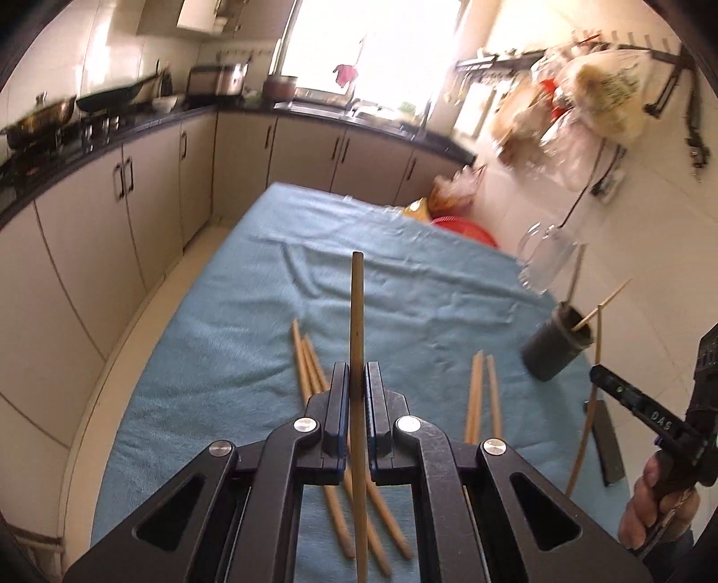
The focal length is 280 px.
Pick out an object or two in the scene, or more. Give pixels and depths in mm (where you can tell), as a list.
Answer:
- dark utensil holder (555, 346): 306 mm
- blue towel (250, 323): 277 mm
- single chopstick (357, 314): 144 mm
- clear glass mug (544, 258)

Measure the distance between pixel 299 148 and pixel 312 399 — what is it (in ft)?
4.86

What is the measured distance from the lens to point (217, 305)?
279mm

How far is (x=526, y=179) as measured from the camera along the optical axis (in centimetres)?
84.9

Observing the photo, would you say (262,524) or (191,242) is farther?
(191,242)

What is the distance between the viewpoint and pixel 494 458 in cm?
5.6

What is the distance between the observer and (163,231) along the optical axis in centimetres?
101.4

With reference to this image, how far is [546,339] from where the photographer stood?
322 millimetres

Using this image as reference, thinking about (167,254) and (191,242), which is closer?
(167,254)

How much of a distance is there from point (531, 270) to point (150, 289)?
1.43m

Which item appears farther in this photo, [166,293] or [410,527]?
[166,293]

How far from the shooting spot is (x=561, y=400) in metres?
0.32

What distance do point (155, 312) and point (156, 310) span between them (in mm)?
17

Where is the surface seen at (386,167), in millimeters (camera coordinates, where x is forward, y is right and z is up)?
(1356, 157, 704)

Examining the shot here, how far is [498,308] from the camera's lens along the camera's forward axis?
43.9 centimetres

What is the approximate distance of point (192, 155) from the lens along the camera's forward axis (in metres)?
1.05

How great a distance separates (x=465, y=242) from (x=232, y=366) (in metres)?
0.55

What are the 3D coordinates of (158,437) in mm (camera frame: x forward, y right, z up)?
(160, -161, -112)
